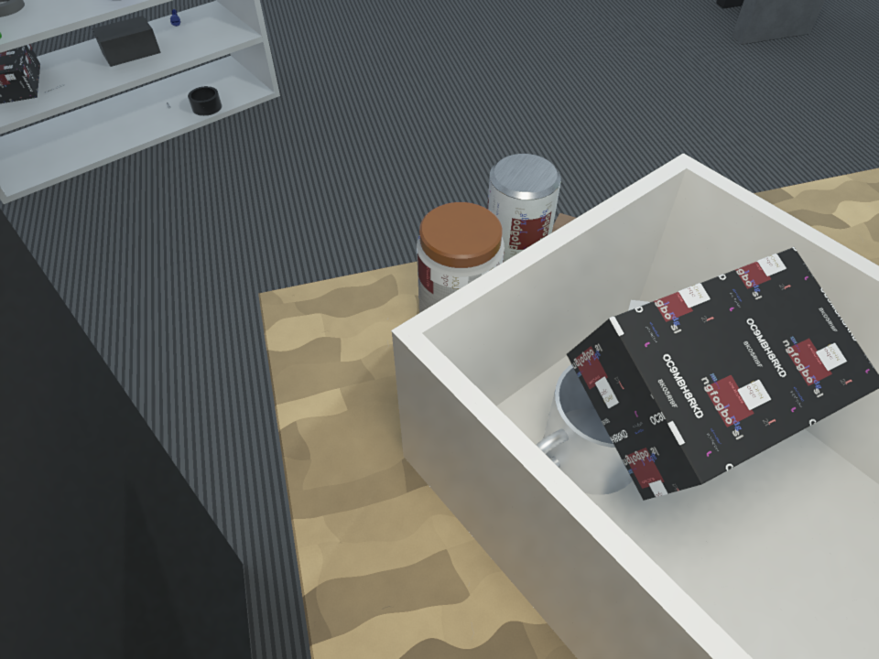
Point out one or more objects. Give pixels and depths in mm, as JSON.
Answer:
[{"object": "can", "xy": [524, 199], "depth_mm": 582}]

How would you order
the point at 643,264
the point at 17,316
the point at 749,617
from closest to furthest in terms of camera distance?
the point at 749,617 < the point at 17,316 < the point at 643,264

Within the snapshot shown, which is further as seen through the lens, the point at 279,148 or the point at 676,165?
the point at 279,148

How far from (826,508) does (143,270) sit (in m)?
1.587

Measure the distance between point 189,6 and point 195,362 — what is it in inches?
71.09

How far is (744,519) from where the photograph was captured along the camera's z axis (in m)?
0.512

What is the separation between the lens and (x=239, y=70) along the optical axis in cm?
223.5

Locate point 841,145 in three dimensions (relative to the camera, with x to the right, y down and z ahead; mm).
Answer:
(1231, -566, 1986)

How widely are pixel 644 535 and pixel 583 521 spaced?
0.195 meters

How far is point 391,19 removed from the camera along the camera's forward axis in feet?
8.215

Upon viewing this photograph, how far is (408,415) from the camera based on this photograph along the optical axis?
48.1 cm

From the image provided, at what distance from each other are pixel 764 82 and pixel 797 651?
223.0 cm

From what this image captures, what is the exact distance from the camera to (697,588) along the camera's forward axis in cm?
47.8

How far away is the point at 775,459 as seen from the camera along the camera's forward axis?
0.545 metres

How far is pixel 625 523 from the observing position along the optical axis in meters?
0.510

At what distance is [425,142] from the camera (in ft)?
6.563

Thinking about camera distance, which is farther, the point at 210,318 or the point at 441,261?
the point at 210,318

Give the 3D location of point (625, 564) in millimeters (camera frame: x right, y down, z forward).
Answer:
(93, 117, 324)
